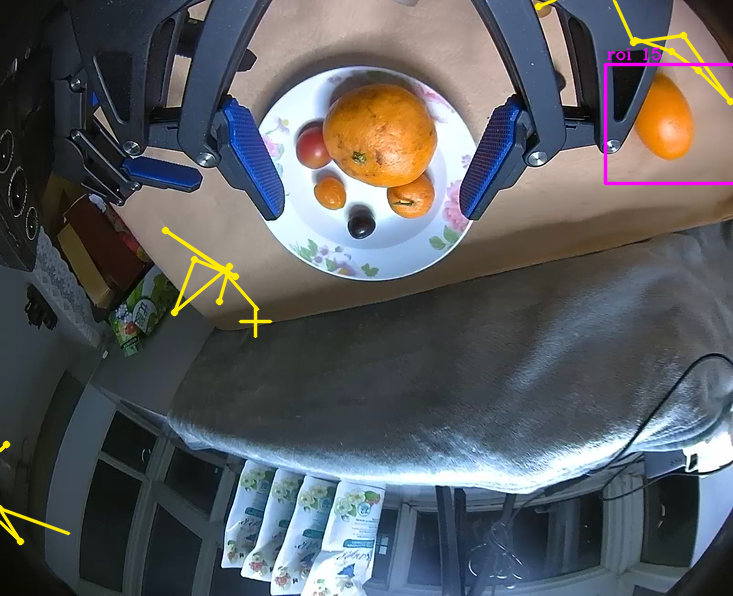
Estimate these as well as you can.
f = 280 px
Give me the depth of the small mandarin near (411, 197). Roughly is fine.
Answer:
19 cm
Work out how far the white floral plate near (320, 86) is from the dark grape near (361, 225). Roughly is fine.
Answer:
12 cm
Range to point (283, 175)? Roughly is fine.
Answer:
21 cm
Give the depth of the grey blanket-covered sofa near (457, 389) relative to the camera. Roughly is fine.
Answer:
18 cm
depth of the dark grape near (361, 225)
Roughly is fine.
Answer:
23 cm
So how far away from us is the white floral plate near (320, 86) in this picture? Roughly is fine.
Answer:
15 cm
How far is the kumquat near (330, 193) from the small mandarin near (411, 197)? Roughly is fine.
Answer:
6 cm
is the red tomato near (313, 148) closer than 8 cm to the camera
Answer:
no
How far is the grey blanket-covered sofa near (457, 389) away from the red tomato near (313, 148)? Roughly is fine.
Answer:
20 cm
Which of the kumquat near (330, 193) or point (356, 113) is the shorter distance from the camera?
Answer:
point (356, 113)
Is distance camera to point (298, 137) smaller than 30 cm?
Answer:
yes
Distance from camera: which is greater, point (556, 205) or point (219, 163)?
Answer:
point (556, 205)
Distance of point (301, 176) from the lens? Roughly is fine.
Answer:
22 cm
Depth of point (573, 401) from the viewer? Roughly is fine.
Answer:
14 cm
